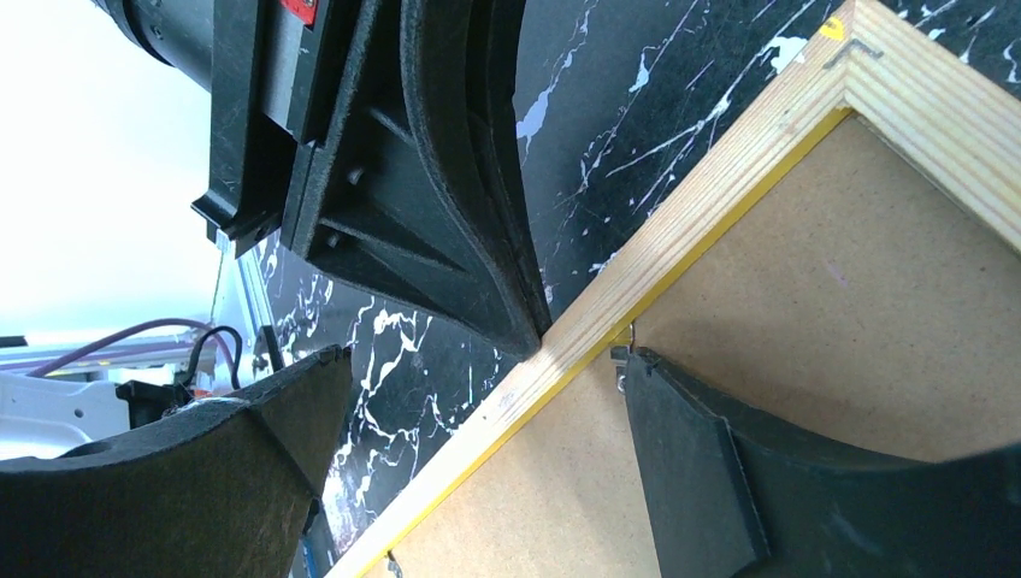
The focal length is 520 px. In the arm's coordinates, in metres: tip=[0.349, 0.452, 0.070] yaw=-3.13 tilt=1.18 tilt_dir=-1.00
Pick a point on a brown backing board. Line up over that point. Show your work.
Brown backing board: pixel (842, 313)
Going straight down, the gripper lands at: (578, 349)
Offset right in the image ≈ 0.079 m
Offset up in the image ≈ 0.011 m
Image right, in the arm's axes = (cos(yaw), sin(yaw)) = (cos(-3.13), sin(-3.13)) = (-1.000, -0.012)
Image up, in the arm's axes = (-sin(yaw), cos(yaw)) = (0.012, -1.000)
Move = offset right × image right + offset up × image up = 0.079 × (-1.000, -0.012) + 0.011 × (0.012, -1.000) = (-0.079, -0.012) m
Target = tip + move = (0.349, 0.452) + (-0.079, -0.012) = (0.270, 0.440) m
Length of the move = √((-0.079)² + (-0.012)²) = 0.080 m
Lined up to begin with (within 0.02 m)? 0.080 ≥ 0.02, so no
